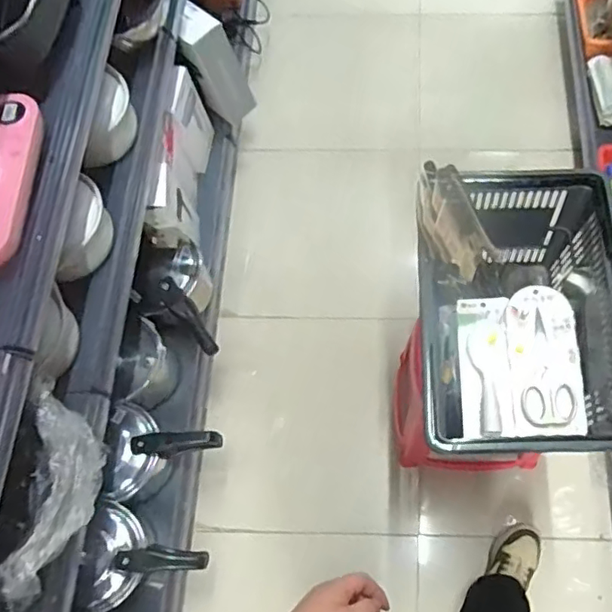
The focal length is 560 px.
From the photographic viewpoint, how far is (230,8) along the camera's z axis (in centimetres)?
182.0

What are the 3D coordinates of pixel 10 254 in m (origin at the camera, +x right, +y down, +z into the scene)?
(-0.425, -0.070, 0.903)

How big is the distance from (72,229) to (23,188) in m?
0.155

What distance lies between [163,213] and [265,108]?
1.304 m

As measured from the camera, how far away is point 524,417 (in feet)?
2.915

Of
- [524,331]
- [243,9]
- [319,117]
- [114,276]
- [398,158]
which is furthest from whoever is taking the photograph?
[319,117]

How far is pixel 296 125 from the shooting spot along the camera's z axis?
8.360 feet

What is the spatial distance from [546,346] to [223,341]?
951 millimetres

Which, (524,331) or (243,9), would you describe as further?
(243,9)

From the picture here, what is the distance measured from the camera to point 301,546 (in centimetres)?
135.2

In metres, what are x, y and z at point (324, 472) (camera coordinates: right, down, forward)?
(0.064, 0.502, 1.639)

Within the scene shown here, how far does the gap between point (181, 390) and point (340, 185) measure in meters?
0.773

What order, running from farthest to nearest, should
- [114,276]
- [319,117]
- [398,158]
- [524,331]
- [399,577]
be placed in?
[319,117], [398,158], [399,577], [114,276], [524,331]

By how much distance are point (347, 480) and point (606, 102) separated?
132.2cm

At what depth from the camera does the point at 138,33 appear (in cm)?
131.8

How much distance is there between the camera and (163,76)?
55.29 inches

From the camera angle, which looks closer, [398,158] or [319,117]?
[398,158]

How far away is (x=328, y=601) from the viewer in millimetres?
530

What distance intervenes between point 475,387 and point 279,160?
1.120 m

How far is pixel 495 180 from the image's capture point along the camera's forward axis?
0.891 meters

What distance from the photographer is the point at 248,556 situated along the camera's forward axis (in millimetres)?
1348

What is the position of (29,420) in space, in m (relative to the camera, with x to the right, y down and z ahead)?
(-0.410, 0.179, 0.904)
